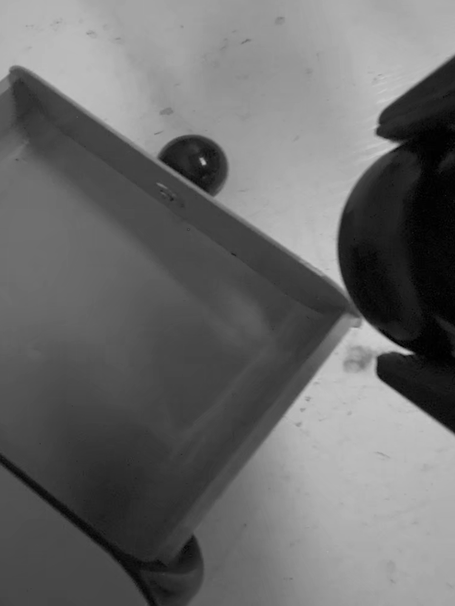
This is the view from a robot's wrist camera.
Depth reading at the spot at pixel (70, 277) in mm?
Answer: 184 mm
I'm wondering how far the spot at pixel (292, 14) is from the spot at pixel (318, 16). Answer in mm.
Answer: 13 mm
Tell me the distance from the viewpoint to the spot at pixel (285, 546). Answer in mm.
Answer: 187 mm
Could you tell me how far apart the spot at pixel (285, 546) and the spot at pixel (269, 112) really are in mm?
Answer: 196 mm
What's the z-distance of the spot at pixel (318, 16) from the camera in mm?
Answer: 204 mm
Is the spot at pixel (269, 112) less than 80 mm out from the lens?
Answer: no
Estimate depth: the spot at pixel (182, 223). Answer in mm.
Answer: 189 mm
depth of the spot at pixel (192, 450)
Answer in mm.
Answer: 180 mm
